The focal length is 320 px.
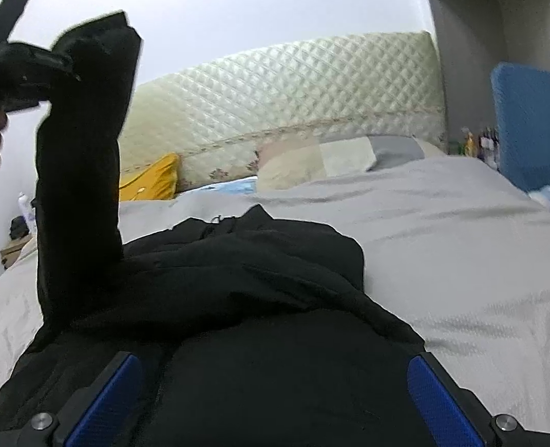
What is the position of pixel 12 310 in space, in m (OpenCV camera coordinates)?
(-0.722, 0.208, 0.620)

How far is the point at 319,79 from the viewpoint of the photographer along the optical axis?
114.0cm

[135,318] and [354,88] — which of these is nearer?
[135,318]

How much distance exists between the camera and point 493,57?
39.94 inches

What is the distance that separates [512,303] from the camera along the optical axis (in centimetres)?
32.4

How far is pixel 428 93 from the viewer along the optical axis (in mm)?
1109

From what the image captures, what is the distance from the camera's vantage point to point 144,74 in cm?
125.1

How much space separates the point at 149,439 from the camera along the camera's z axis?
22.6 cm

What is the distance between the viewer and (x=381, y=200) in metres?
0.699

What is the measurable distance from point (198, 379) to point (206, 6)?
55.50 inches

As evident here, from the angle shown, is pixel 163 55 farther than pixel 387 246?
Yes

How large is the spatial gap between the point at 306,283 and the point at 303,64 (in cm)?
103.7

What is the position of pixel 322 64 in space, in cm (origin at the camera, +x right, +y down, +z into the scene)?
(18.3, -62.6, 111.7)

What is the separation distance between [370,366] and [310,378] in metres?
0.062

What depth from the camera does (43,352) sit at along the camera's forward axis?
0.367 meters

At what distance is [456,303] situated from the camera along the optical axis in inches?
14.02

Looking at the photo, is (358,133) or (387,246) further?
(358,133)

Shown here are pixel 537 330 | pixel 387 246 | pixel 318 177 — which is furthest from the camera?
pixel 318 177

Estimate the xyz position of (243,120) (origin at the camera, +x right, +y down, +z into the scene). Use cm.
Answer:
(-12.7, -42.1, 123.7)

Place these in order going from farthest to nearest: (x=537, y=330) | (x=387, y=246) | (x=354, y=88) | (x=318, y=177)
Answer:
(x=354, y=88)
(x=318, y=177)
(x=387, y=246)
(x=537, y=330)

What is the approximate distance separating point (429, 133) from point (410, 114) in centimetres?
11.8

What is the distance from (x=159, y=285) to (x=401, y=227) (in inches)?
17.58

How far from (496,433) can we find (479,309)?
1.134 feet
